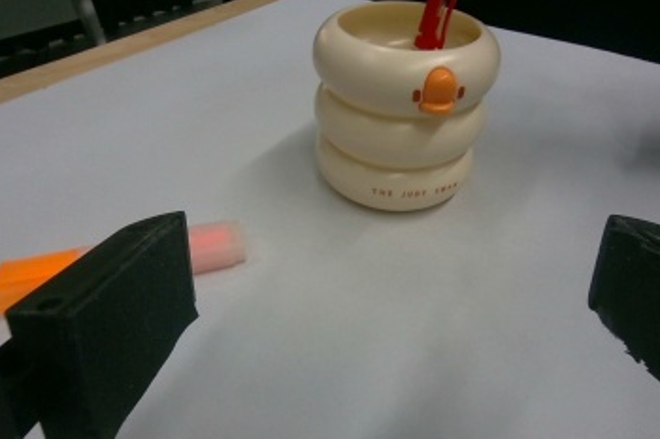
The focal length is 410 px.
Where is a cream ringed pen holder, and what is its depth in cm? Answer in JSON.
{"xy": [398, 102], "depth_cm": 19.9}
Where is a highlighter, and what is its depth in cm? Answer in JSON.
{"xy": [217, 253], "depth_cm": 21.3}
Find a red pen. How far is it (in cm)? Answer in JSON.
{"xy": [429, 29], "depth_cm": 22.8}
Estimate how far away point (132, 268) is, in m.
0.068
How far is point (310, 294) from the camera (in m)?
0.209
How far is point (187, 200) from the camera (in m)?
0.257
